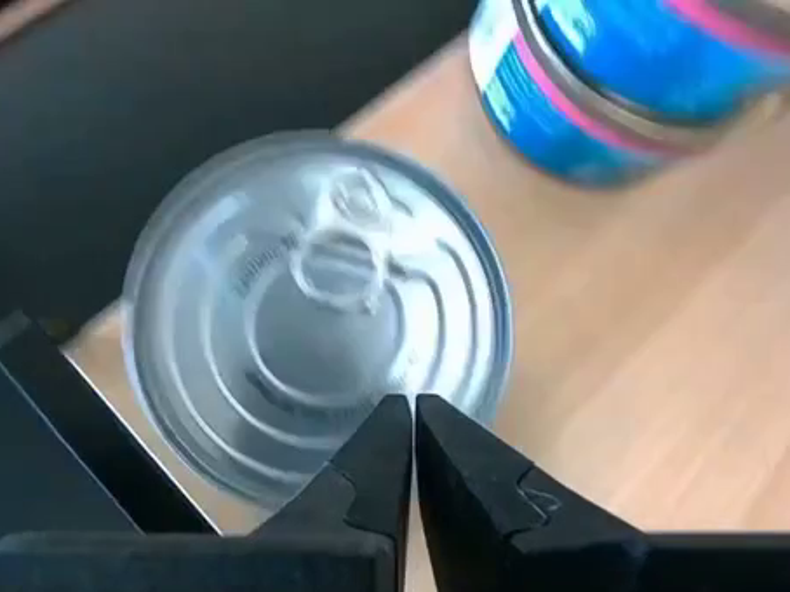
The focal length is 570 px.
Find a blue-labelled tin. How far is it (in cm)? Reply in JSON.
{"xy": [667, 53], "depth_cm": 11.6}
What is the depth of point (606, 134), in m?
0.15
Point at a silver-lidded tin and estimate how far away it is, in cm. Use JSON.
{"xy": [315, 286], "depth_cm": 12.8}
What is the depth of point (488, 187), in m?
0.17
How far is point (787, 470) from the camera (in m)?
0.17
